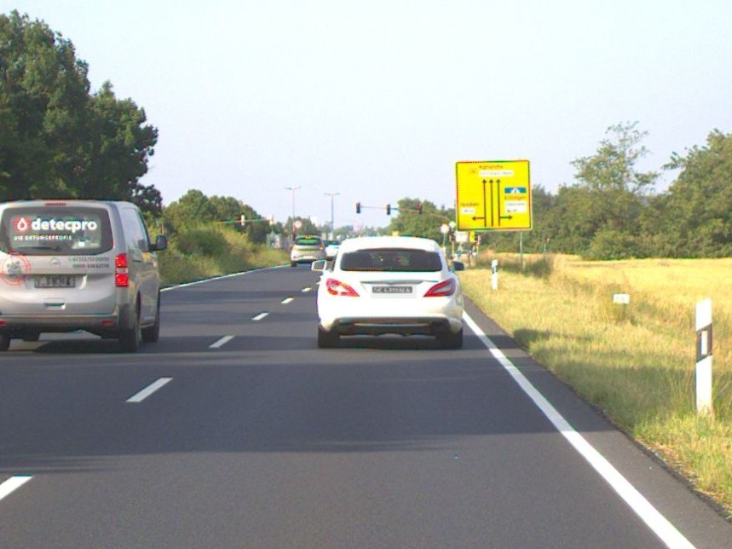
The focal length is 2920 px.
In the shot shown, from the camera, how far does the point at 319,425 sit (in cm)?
2316

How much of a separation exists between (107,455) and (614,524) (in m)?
5.43

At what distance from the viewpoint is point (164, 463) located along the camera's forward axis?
1915cm

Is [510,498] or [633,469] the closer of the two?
[510,498]

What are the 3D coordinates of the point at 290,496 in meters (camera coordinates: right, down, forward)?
(-0.44, 1.27, 16.87)

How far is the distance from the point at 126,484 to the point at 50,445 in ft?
10.0

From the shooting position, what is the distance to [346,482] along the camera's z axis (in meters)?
17.8

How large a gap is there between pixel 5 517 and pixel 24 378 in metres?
14.3

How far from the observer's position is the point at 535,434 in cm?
2218

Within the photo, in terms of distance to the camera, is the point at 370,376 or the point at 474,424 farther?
the point at 370,376

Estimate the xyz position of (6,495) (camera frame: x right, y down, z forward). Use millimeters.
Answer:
(-2040, 1244, 16592)

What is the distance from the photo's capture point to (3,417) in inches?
939

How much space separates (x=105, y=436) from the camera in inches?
859

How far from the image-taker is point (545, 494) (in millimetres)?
17175

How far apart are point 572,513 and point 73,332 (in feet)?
63.9

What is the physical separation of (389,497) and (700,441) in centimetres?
476

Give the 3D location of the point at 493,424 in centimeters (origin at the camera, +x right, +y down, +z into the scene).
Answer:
(102, 120, 2331)

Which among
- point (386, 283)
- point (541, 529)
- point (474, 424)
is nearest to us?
point (541, 529)

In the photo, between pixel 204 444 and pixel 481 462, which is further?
pixel 204 444

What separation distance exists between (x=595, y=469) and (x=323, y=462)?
71.6 inches

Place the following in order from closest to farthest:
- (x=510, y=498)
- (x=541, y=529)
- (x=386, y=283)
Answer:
(x=541, y=529)
(x=510, y=498)
(x=386, y=283)

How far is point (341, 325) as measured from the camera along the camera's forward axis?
36.5 metres

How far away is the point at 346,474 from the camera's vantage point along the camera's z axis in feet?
60.8
